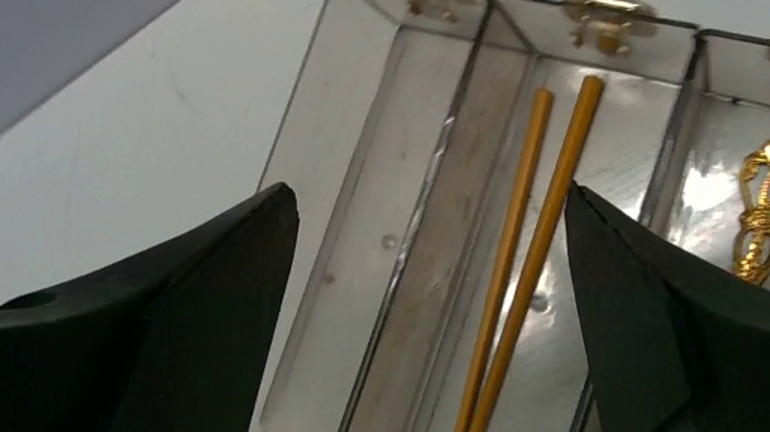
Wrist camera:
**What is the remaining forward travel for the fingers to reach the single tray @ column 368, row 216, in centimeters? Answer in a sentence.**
Moving straight along its axis, the tool tip reaches the level of the single tray @ column 368, row 216 after 7.4 cm.

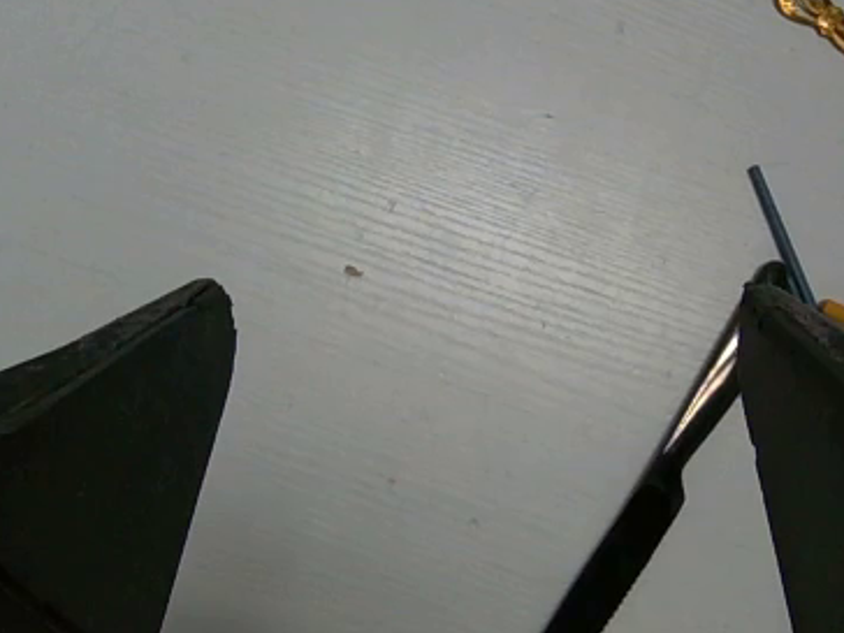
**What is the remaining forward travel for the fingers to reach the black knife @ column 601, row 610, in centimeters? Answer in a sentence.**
Moving straight along its axis, the tool tip reaches the level of the black knife @ column 601, row 610 after 1.5 cm.

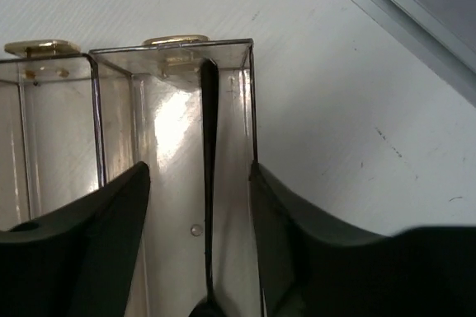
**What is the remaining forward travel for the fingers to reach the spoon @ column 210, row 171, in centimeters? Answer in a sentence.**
Moving straight along its axis, the tool tip reaches the level of the spoon @ column 210, row 171 after 3.8 cm.

